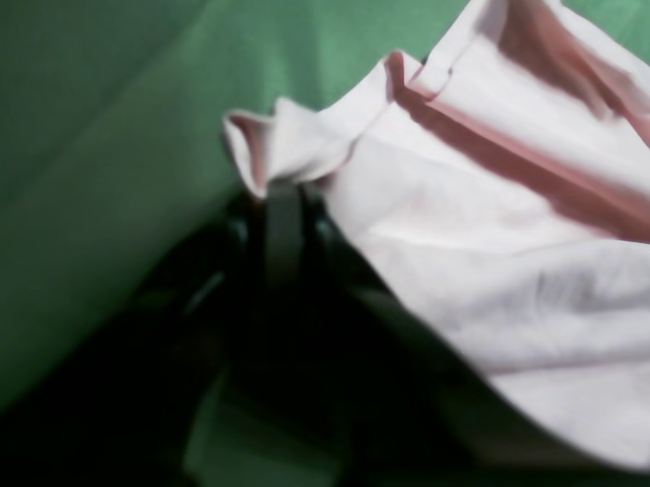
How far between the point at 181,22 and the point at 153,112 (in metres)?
0.06

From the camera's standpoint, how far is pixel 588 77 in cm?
31.4

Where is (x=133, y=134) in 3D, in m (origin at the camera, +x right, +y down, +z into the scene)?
(-0.106, -0.060, 0.226)

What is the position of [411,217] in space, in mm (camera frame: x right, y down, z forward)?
(47, -15, 254)

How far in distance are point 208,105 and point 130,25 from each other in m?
0.06

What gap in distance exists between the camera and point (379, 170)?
0.803 ft

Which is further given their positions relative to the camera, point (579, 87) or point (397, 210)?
point (579, 87)

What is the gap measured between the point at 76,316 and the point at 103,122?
0.10 m

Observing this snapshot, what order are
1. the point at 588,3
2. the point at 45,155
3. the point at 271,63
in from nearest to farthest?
the point at 45,155, the point at 271,63, the point at 588,3

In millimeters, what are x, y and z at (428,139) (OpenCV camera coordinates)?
(61, -63, 270)

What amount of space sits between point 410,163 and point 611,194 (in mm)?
142

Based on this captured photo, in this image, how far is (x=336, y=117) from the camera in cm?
25.9

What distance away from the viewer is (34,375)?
195 mm

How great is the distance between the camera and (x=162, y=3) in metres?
0.24

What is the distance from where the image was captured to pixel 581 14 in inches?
14.55

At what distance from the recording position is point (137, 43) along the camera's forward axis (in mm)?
233

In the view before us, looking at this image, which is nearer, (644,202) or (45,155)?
(45,155)

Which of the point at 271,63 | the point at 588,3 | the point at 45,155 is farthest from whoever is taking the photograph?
the point at 588,3

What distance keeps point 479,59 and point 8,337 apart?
1.042ft

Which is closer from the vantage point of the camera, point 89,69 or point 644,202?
point 89,69

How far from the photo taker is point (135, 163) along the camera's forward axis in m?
0.23

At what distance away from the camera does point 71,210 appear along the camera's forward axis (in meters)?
0.21

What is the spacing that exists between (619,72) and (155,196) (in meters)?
0.31
